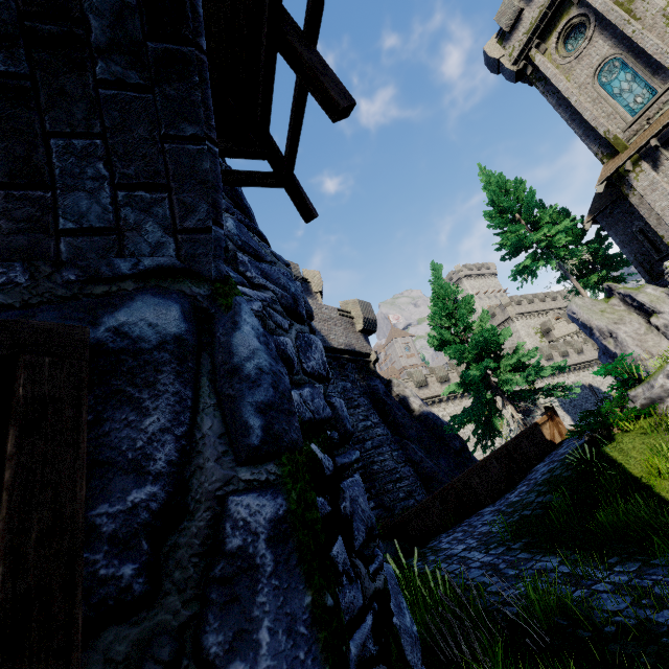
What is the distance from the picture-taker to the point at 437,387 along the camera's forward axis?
3731 centimetres

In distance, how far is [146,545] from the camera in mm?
775

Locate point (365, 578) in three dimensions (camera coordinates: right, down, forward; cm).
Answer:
(18, 143, 196)

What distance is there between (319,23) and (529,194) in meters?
24.8

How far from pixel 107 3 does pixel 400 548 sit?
11.8 m

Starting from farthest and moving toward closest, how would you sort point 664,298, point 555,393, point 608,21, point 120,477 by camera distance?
point 608,21 > point 664,298 > point 555,393 > point 120,477

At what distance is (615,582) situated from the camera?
4500 mm

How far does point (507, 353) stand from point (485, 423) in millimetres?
3872

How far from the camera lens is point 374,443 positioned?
14188mm

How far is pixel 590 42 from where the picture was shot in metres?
19.4

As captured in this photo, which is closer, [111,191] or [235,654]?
[235,654]

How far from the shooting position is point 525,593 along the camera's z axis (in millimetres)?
4996

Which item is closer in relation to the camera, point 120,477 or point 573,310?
point 120,477

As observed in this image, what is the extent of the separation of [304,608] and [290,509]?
0.72ft

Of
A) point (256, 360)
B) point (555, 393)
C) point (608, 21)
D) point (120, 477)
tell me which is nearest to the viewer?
point (120, 477)

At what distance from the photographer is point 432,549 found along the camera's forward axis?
8.95m

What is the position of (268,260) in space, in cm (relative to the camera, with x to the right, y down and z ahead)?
(-62, -68, 310)

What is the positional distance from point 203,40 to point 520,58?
31049 millimetres

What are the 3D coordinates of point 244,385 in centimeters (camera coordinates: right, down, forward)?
(-28, 15, 102)

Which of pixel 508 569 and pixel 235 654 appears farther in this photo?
pixel 508 569

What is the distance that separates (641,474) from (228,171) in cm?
1029

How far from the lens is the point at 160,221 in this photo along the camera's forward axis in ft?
3.84

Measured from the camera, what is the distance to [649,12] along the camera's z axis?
668 inches
